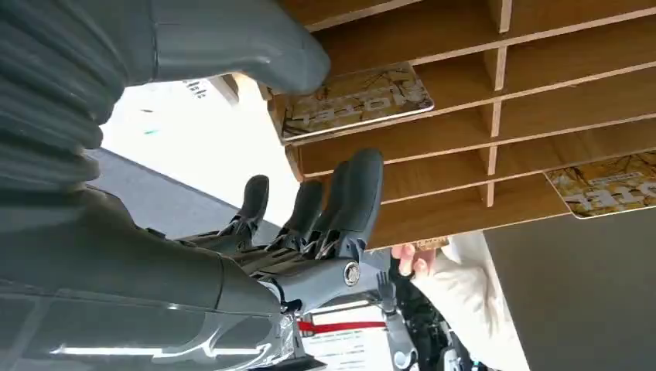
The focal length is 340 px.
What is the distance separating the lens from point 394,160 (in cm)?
16.9

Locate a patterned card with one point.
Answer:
(357, 100)

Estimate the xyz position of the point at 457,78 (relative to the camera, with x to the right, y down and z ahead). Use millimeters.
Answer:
(60, -51, 156)

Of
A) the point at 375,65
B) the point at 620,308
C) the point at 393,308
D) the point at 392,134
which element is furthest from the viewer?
the point at 393,308

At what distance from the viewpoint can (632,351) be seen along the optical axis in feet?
0.76

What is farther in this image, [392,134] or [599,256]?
[599,256]

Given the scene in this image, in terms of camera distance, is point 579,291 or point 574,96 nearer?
point 574,96

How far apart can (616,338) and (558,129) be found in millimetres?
186

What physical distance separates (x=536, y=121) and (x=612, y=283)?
18.8 centimetres

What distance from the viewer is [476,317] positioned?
744mm

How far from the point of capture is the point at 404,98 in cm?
11.6

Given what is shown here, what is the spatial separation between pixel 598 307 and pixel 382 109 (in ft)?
0.86

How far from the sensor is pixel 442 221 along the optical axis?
203 mm

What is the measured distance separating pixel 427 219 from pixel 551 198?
0.235ft

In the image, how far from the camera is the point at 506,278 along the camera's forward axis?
0.29 meters

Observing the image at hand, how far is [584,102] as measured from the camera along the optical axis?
0.16m

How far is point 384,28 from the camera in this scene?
14.2 centimetres

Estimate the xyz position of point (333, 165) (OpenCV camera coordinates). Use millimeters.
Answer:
(2, -12, 172)
